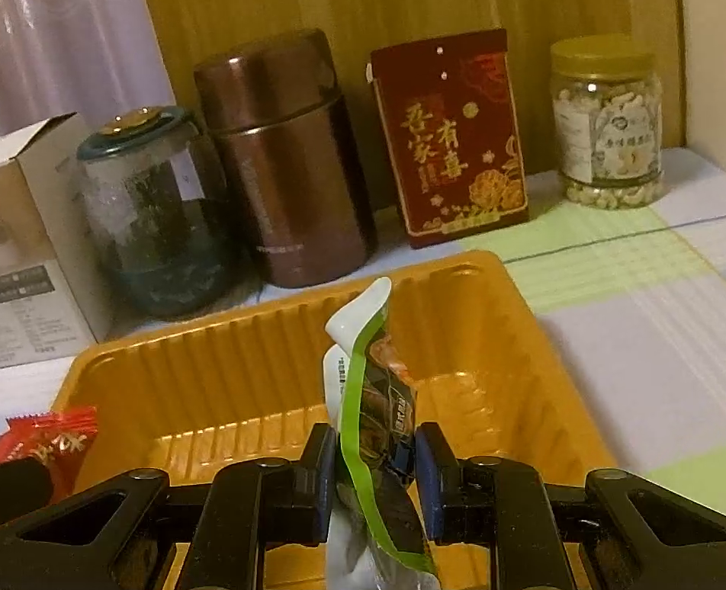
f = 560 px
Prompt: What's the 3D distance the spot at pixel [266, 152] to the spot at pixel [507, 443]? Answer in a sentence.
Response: The actual distance between the spot at pixel [266, 152] and the spot at pixel [507, 443] is close to 273mm.

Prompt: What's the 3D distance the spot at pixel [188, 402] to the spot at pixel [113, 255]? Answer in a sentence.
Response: The actual distance between the spot at pixel [188, 402] and the spot at pixel [113, 255] is close to 174mm.

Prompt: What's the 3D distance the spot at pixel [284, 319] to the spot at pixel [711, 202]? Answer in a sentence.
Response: The actual distance between the spot at pixel [284, 319] and the spot at pixel [711, 202] is close to 386mm.

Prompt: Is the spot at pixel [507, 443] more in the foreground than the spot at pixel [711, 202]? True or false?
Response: true

